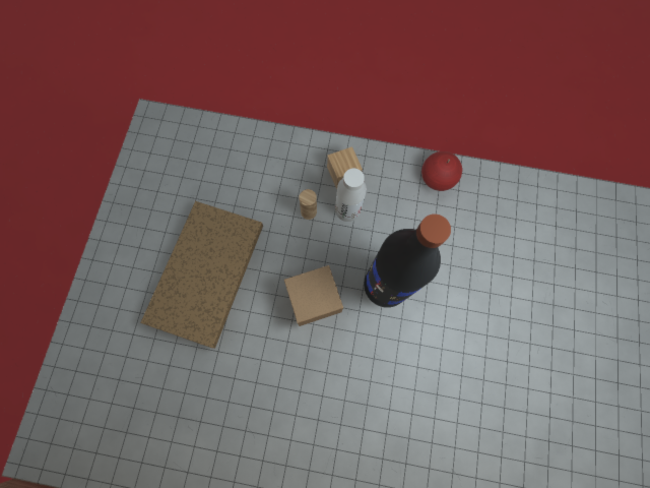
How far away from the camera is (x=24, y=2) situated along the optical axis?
5.507ft

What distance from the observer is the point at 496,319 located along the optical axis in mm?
674

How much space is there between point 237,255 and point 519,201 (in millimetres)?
504

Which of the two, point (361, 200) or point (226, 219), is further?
point (226, 219)

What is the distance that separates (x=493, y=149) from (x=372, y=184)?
3.227 feet

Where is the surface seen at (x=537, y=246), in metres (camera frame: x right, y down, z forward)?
(0.368, 0.004, 0.710)

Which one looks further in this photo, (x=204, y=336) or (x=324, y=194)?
(x=324, y=194)

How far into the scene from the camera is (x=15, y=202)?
1.44 m

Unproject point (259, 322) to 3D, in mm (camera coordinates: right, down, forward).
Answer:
(-107, 128, 666)

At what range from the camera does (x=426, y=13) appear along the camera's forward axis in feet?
5.56

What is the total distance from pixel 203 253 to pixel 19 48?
1.58 m

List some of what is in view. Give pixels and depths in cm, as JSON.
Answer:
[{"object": "cylinder", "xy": [308, 203], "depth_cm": 65.1}, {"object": "bottle", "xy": [350, 195], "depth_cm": 61.8}, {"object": "block", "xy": [342, 164], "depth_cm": 69.7}]

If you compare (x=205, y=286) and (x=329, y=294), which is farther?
(x=205, y=286)

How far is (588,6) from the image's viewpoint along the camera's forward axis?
171.6cm

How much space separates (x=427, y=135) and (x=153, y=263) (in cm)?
116.4

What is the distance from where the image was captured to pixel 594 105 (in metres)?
1.58

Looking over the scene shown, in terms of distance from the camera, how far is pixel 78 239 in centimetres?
140.4

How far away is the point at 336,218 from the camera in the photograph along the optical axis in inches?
28.29
